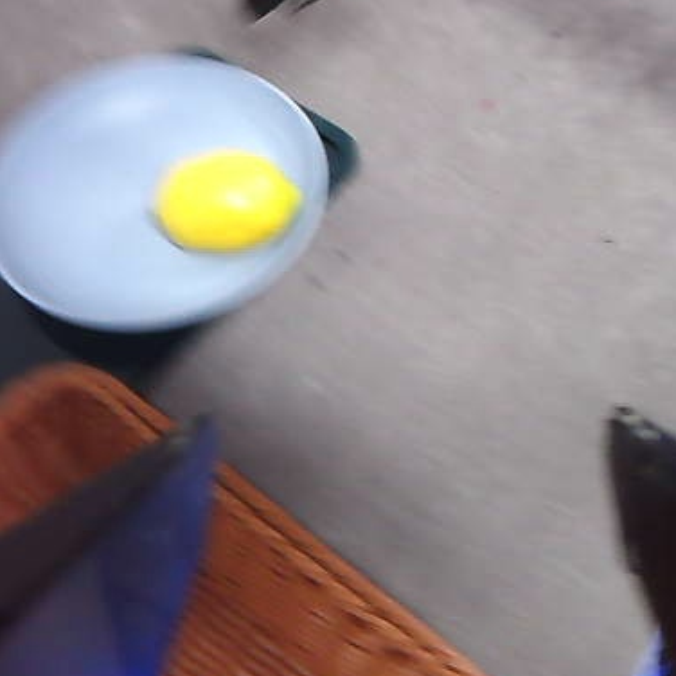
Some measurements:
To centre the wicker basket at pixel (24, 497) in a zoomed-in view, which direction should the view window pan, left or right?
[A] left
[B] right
A

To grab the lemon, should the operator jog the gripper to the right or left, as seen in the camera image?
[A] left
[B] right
A

